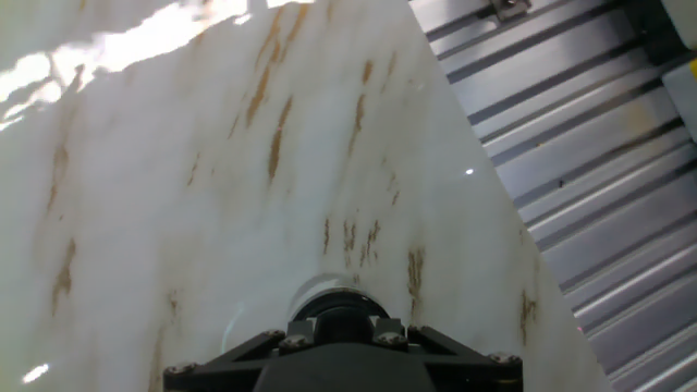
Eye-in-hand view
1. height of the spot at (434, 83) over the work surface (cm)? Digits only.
0.0
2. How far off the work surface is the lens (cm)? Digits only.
39.1
